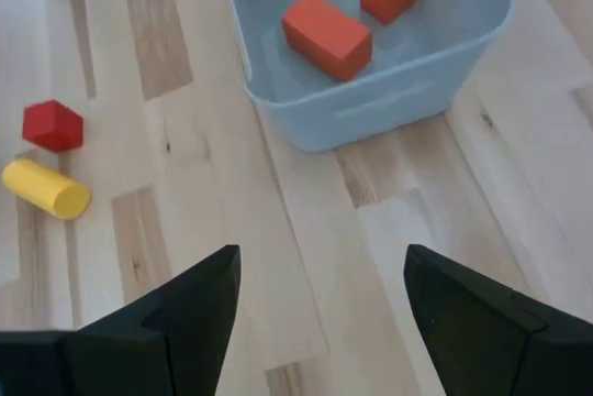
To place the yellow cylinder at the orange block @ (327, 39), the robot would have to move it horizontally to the right in the image.
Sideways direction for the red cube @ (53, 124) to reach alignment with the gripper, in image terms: right.
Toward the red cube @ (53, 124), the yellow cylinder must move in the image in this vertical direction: up.
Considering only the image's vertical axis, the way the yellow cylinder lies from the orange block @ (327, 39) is down.
